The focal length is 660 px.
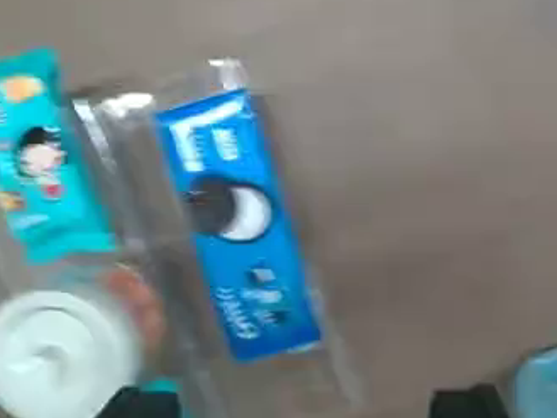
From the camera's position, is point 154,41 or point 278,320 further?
point 154,41

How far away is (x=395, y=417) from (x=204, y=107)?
300 mm

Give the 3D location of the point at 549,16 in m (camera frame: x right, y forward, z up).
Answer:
(0.204, 0.471, 0.146)

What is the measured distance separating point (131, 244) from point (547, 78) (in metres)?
0.346

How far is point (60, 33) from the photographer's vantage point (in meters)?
0.506

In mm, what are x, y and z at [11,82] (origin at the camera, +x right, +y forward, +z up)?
(-151, 388, 72)

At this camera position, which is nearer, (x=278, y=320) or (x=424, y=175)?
(x=278, y=320)

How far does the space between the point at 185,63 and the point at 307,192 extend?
5.27 inches

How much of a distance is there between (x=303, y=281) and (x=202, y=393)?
16.1 cm

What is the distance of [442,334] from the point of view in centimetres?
52.1

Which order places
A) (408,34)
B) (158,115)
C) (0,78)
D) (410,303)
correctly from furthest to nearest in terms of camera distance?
(410,303) > (408,34) > (158,115) > (0,78)

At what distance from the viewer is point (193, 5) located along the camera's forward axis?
0.494m

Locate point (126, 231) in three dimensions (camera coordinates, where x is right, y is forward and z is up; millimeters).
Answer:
(-116, 523, -17)

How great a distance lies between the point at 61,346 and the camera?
354 millimetres

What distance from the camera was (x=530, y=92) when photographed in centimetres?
48.2

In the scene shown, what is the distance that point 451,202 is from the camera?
0.502 metres

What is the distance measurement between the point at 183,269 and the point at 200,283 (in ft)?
0.056

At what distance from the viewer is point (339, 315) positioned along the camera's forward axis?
526 millimetres

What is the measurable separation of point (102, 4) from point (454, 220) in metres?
0.313

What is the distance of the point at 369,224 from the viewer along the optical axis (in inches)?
20.12

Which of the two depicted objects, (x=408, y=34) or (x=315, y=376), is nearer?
(x=408, y=34)

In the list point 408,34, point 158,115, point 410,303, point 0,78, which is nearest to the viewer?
point 0,78

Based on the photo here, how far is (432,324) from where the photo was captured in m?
0.520
